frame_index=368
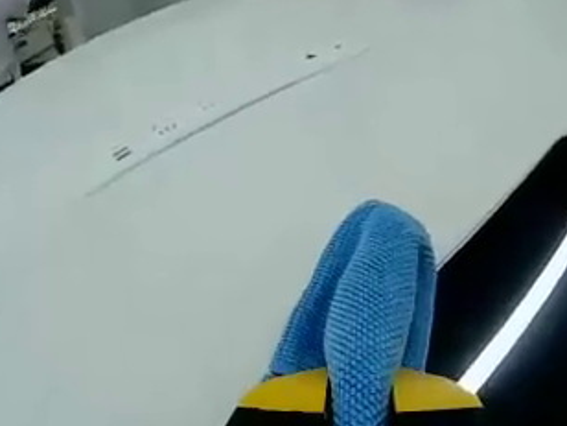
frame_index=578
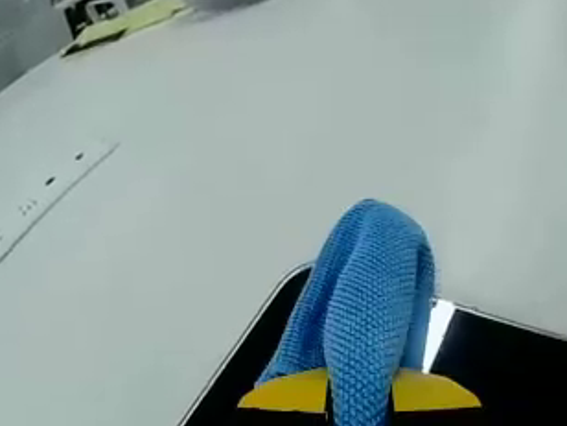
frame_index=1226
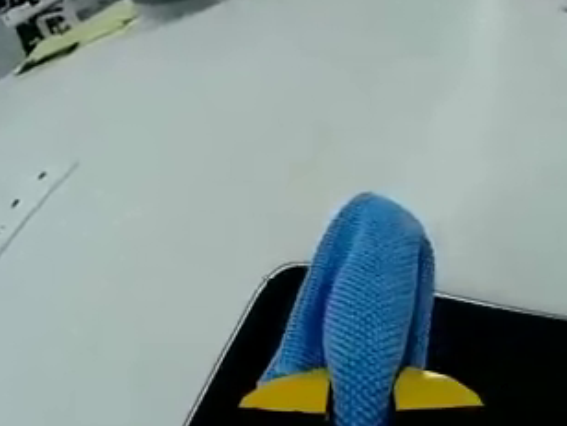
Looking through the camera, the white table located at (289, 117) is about 10 inches away.
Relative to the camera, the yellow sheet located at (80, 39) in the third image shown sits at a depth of 24 inches.
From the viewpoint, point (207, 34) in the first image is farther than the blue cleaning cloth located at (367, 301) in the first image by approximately 15 inches.
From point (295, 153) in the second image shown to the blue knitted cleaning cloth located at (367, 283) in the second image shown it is 5 inches.
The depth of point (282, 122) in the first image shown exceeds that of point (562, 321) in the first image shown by 6 inches.
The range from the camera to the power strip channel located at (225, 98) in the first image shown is 13 inches.
